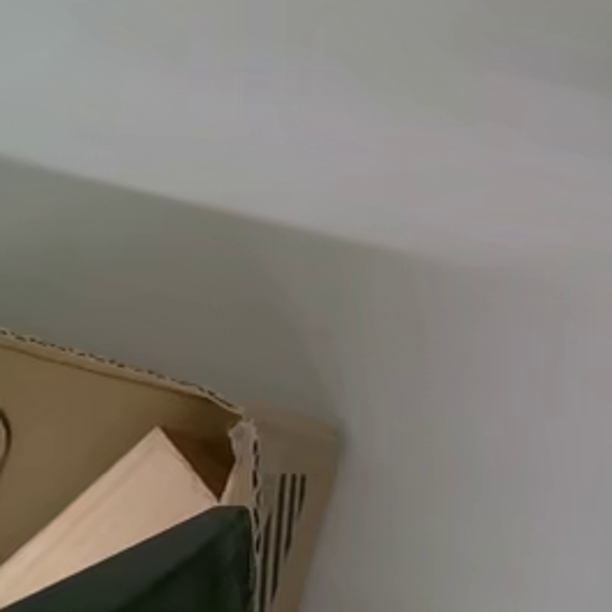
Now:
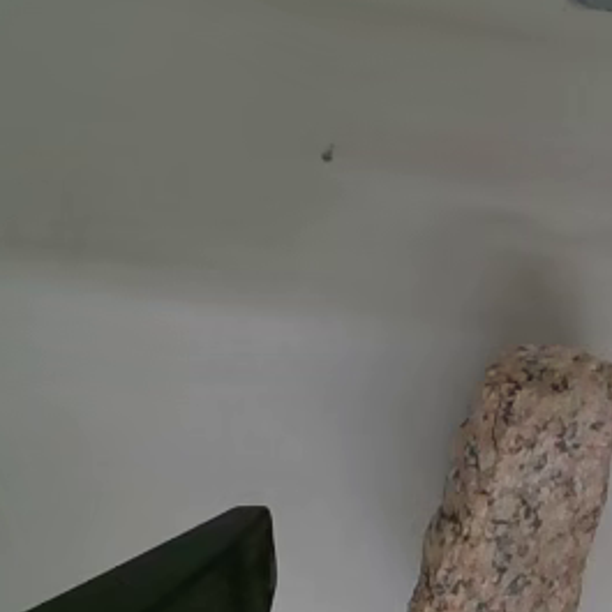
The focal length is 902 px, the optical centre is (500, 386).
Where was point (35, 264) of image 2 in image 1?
[516, 502]
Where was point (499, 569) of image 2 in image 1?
out of view
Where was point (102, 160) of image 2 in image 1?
[552, 459]
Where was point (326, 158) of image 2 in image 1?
out of view
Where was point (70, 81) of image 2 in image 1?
[544, 423]
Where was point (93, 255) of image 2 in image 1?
[542, 500]
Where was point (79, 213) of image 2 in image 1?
[539, 481]
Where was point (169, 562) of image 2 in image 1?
on the gripper
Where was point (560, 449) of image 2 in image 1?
out of view
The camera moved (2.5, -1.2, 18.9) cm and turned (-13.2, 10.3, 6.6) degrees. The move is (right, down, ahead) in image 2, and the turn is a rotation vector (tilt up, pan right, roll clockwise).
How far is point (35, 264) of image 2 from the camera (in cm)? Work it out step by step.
Same point in image 1: (516, 502)
Lens distortion: small
Without the rotation = (516, 502) rotated by (13.2, -10.3, -6.6) degrees = (354, 300)
Parallax in x = 354 - 35 = 319 px
Pixels from centre = 354 - 500 = -146 px
Depth = (focal length * move right - pixels from centre * move ahead) / parallax = (902 * 2.5 - (-146) * 18.9) / 319 = (2255 - (-2759.4)) / 319 = 5014.4 / 319 = 15.7 cm
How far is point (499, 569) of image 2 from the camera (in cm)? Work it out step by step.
Same point in image 1: out of view, so can't triangulate
Estimated depth ≈ 13.5 cm
